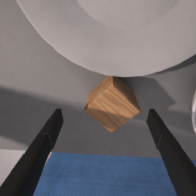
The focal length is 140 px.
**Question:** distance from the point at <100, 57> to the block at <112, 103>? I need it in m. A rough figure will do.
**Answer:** Best guess: 0.05 metres.

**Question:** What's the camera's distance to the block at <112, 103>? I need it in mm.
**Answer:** Its depth is about 147 millimetres.

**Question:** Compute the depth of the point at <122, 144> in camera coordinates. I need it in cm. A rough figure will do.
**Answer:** That's 23 centimetres.

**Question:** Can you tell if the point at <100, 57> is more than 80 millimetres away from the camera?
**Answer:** Yes

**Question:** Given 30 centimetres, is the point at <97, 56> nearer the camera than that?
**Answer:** Yes

